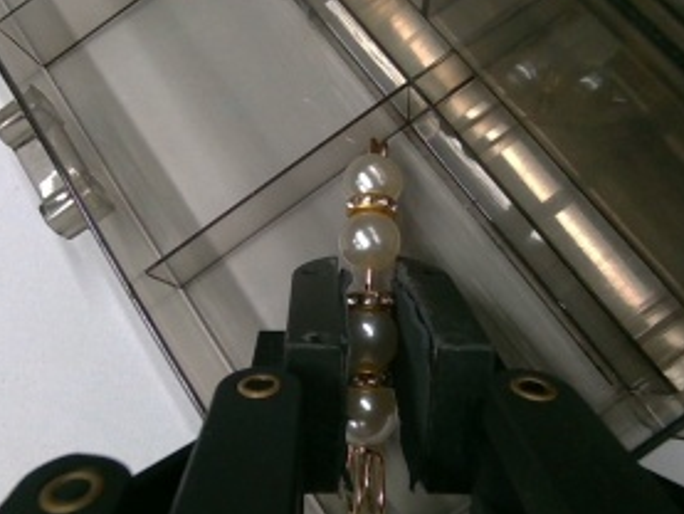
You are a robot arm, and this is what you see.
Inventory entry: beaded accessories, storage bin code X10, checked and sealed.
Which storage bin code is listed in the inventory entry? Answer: Bin code X10
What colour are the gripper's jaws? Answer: Black
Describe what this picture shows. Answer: A dark gripper holds a hair accessory or pin decorated with pearl-like beads above a transparent plastic case with compartments.
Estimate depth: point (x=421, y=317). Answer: It's 7.7 centimetres away.
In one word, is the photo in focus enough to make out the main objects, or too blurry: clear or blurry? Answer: Clear
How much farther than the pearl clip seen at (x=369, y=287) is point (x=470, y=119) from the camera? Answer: Depth difference is 3.6 centimetres.
